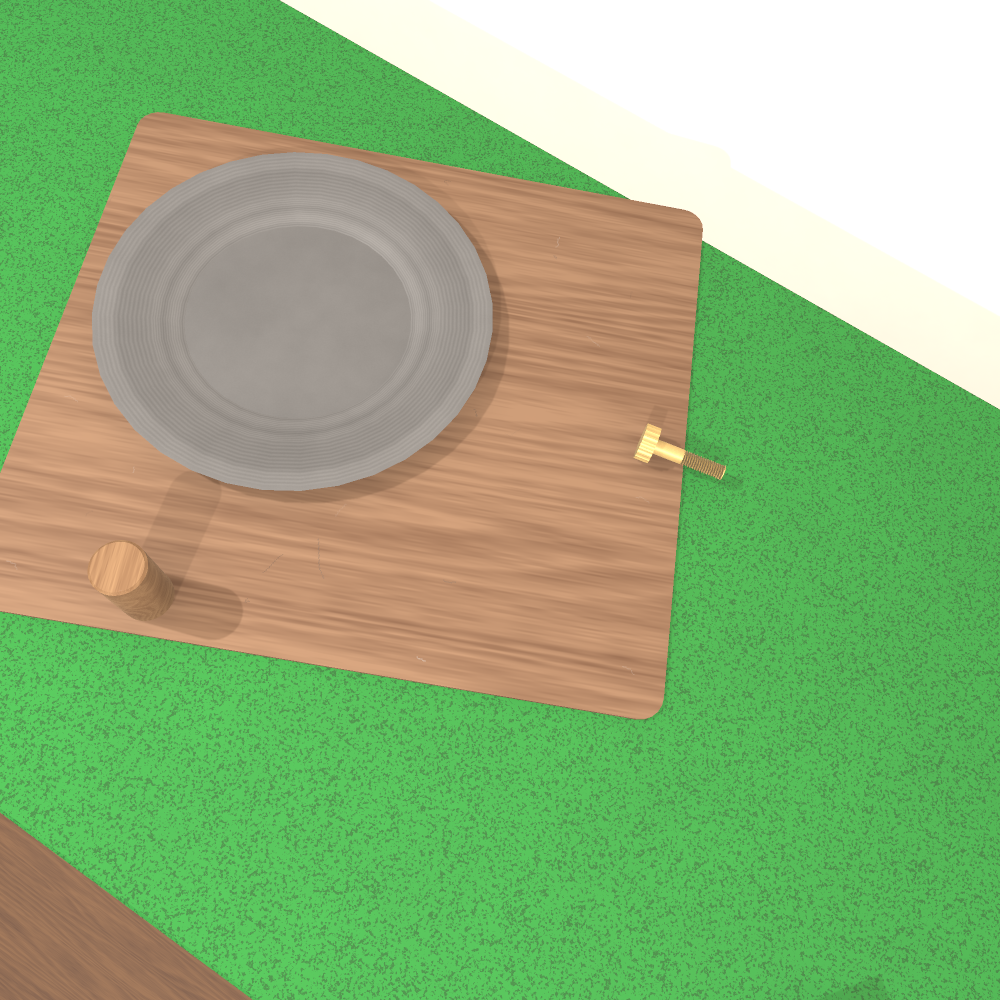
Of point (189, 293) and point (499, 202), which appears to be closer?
point (189, 293)

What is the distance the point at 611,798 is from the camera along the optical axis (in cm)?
50.6

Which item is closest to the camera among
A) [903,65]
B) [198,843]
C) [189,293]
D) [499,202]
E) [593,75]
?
[198,843]

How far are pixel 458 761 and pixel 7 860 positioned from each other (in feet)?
3.024

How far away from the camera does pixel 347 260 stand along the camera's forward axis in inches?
24.04

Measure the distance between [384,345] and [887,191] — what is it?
1.782 feet

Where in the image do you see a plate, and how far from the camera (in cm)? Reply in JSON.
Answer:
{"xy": [292, 321], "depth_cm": 59.0}

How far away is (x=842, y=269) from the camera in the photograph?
948 millimetres

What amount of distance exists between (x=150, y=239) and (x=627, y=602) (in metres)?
0.392

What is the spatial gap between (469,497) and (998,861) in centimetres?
37.3

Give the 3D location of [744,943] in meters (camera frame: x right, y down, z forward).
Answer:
(0.133, 0.241, 0.485)

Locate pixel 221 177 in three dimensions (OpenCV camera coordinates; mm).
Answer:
(-191, -222, 613)

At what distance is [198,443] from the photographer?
1.783 feet

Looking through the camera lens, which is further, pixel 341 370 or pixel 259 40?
pixel 259 40

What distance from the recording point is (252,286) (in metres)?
0.597

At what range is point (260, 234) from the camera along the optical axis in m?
0.612

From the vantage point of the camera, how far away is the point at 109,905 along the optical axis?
1125mm

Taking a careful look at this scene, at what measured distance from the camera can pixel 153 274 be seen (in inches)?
23.04
